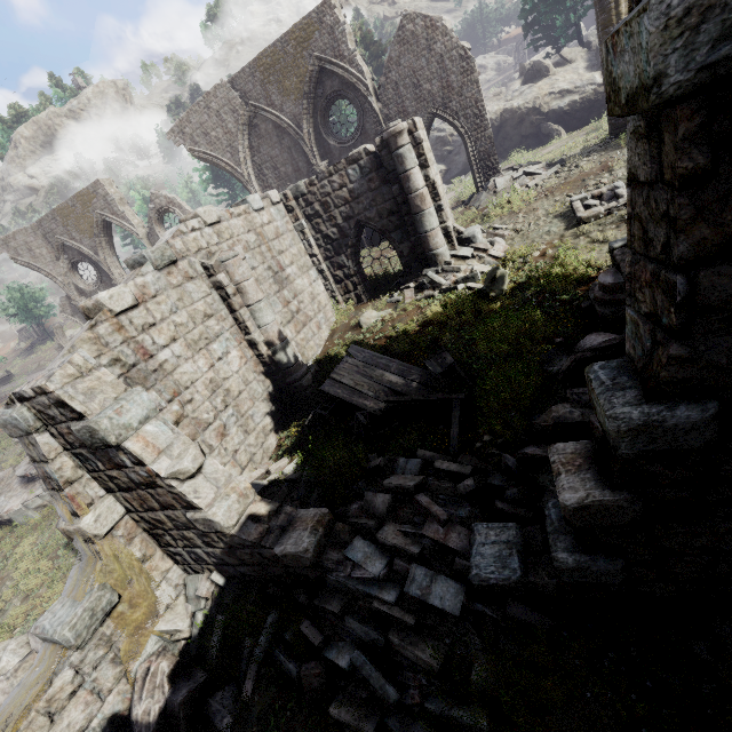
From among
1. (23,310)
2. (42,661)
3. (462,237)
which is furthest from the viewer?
(23,310)

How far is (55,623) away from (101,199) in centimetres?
2381

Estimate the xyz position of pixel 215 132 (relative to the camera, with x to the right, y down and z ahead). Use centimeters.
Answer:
(-771, -1199, 1877)

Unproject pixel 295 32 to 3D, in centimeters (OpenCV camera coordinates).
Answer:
(-300, -1423, 1562)

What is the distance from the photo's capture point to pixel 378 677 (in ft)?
14.6

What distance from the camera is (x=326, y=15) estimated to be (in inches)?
588

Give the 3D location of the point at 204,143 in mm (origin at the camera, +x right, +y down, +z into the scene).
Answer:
(-8464, -11634, 19141)

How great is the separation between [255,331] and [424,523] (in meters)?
6.51

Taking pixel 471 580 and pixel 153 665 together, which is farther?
pixel 153 665

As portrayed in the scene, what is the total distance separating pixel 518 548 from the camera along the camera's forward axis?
4637mm

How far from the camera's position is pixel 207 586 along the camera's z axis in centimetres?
652

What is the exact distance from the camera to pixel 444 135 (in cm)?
2847

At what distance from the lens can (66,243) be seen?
23453 millimetres

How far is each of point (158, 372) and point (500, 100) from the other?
1196 inches

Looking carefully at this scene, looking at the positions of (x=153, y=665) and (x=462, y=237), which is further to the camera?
(x=462, y=237)

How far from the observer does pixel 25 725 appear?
4.72 meters

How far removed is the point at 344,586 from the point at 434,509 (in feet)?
5.61

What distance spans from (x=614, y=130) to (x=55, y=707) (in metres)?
21.1

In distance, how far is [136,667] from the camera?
19.3 feet

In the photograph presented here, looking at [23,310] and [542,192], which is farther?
[23,310]

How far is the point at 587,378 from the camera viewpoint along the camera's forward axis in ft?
11.2

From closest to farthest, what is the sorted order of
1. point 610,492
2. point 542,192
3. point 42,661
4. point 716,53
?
point 716,53 → point 610,492 → point 42,661 → point 542,192

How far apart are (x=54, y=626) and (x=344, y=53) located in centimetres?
2005
